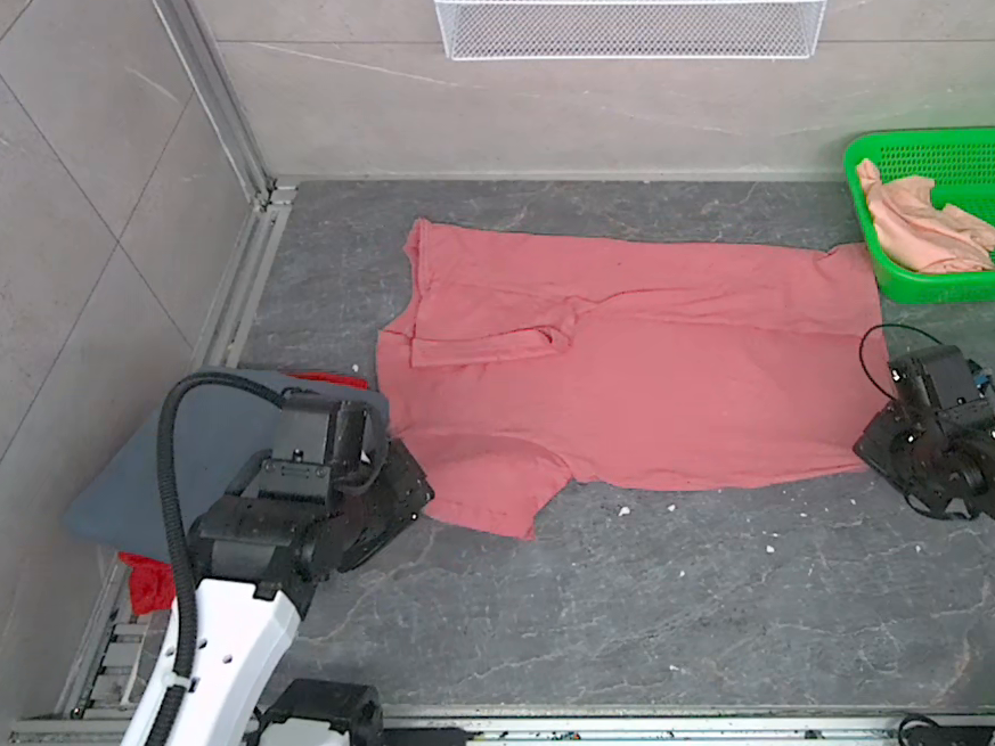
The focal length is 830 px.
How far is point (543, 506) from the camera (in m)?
0.90
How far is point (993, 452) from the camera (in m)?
0.63
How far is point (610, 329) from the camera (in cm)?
106.6
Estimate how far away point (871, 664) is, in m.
0.81
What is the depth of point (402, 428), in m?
0.96
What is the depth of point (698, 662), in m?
0.81
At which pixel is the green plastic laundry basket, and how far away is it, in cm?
(946, 216), 113.3 cm
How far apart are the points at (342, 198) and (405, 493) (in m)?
0.63
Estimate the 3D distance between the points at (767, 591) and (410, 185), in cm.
74.4
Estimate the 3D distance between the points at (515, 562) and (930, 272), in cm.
59.6
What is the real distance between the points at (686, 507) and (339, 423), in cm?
44.3
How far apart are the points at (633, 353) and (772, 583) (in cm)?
31.3
